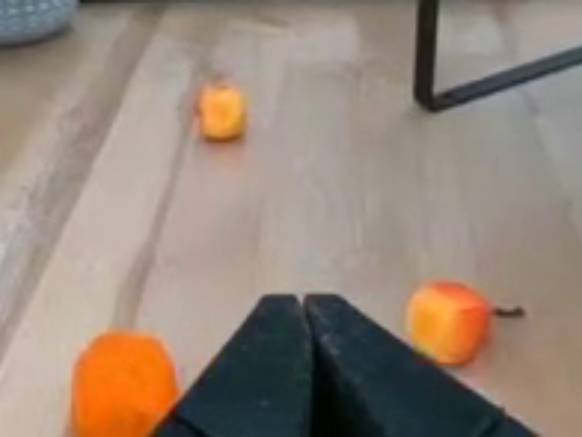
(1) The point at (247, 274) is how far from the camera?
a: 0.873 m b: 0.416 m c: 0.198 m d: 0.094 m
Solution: b: 0.416 m
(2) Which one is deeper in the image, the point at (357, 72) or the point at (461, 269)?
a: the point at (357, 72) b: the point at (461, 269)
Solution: a: the point at (357, 72)
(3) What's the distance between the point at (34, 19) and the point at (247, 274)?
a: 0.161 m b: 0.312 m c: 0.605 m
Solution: b: 0.312 m
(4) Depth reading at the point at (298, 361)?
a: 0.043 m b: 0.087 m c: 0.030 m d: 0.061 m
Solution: b: 0.087 m
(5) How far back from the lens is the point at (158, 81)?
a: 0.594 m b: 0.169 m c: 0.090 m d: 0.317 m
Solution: a: 0.594 m
